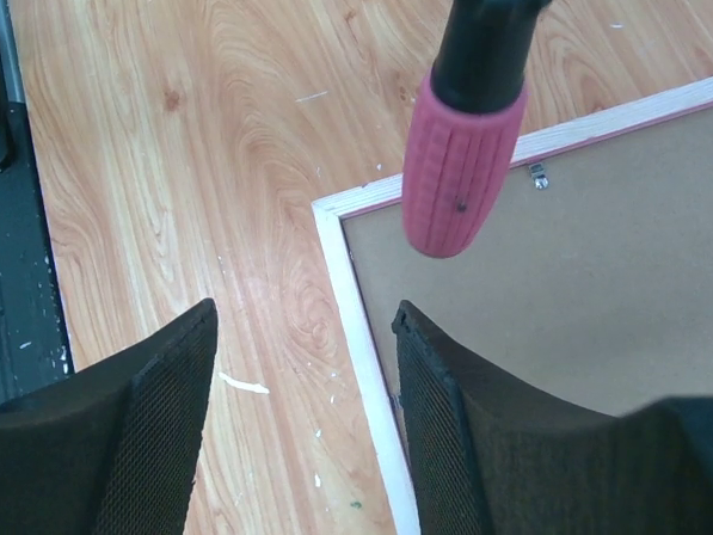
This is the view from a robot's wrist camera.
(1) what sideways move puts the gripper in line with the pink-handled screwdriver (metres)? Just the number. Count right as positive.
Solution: +0.030
